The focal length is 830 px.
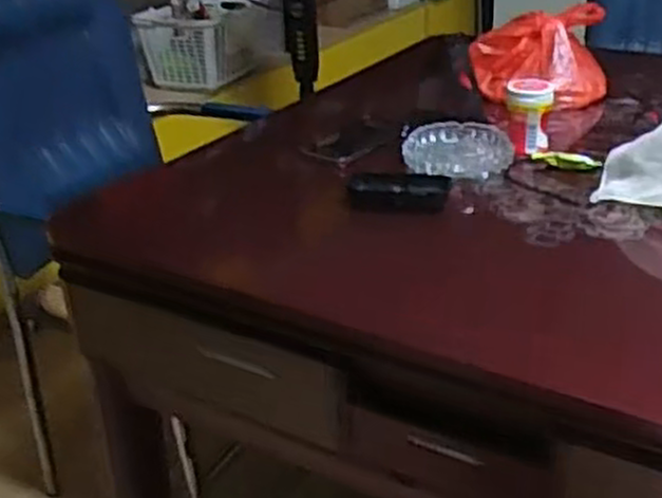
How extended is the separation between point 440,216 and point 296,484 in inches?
18.38

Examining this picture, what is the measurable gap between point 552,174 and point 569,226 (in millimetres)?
136

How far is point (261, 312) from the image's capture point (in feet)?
2.405

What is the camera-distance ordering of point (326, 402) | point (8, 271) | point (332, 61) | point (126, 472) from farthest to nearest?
point (332, 61)
point (8, 271)
point (126, 472)
point (326, 402)

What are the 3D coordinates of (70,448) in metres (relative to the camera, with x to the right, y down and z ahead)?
(-0.480, 0.368, 1.534)

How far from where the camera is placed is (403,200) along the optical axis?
896 millimetres

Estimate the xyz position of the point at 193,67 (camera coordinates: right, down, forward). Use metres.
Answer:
(-0.412, -0.546, 2.510)

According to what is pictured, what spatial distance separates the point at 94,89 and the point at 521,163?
0.817 m

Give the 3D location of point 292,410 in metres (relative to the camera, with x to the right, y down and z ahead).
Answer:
(-0.035, 0.151, 0.776)

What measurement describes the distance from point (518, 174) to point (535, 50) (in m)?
0.277

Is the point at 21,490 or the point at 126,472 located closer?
the point at 126,472

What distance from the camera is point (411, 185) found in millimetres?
912

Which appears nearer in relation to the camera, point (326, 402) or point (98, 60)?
point (326, 402)

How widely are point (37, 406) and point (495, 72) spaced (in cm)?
95.9

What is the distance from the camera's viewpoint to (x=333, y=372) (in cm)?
74.1

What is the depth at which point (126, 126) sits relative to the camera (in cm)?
154.4

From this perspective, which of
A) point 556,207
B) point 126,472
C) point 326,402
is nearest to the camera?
point 326,402

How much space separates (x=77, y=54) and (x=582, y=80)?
0.829m

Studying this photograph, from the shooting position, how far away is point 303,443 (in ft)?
2.582

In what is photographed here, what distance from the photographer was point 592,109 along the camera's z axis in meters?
1.150

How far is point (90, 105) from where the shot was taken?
147.3 centimetres

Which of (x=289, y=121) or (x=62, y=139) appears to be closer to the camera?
(x=62, y=139)

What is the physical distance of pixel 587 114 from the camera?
1.148 meters
